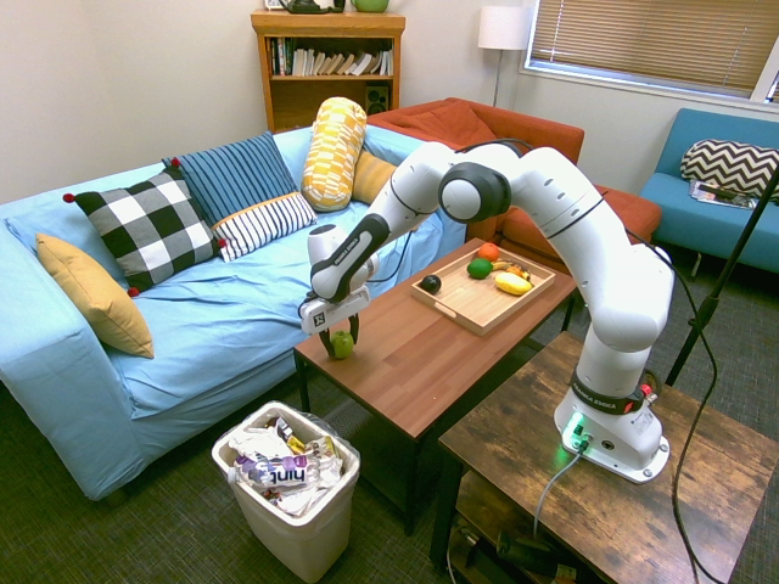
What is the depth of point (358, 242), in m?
0.977
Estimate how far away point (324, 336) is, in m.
1.244
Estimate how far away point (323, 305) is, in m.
1.202
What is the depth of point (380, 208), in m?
0.952
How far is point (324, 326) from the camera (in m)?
1.225
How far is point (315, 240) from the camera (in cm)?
112.8
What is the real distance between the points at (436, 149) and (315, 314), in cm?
52.1
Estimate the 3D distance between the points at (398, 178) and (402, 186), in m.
0.021
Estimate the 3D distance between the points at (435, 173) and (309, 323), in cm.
50.8
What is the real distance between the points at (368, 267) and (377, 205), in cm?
18.8
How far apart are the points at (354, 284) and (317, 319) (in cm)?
19.0
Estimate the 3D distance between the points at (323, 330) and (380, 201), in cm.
42.0
